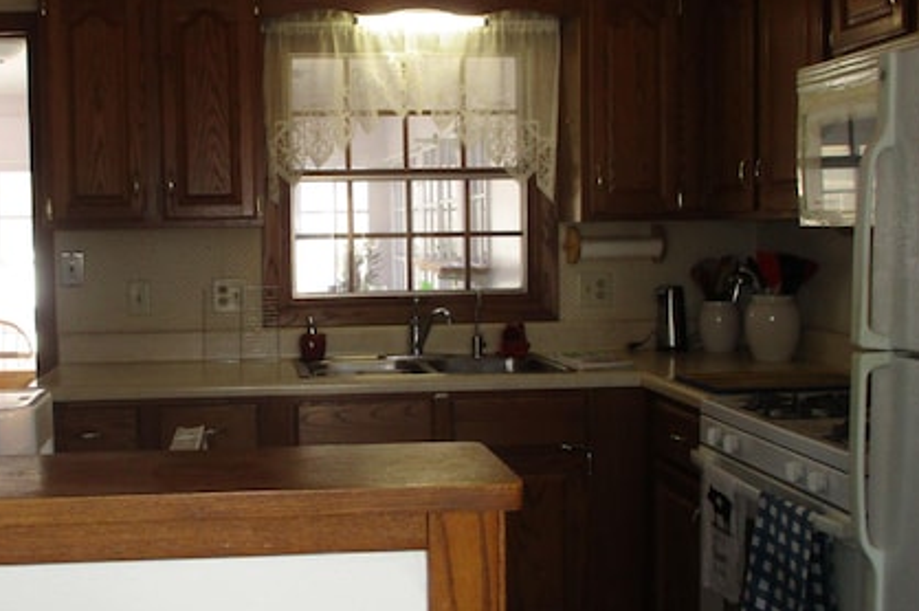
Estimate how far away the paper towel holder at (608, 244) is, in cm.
354.1
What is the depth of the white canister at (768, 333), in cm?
318.6
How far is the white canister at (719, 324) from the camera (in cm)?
338.4
